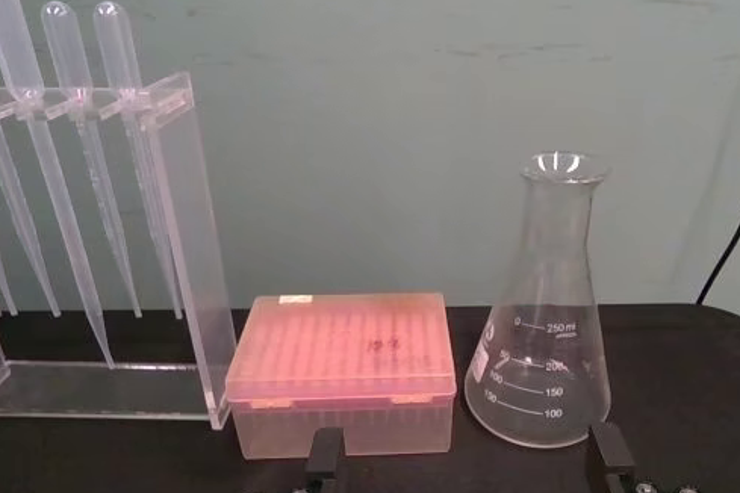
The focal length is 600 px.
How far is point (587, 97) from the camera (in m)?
0.683
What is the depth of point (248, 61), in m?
0.645
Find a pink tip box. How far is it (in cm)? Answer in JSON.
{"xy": [342, 369], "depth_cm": 31.2}
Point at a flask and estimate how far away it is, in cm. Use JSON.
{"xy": [544, 327], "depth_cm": 31.2}
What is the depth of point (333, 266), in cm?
77.7
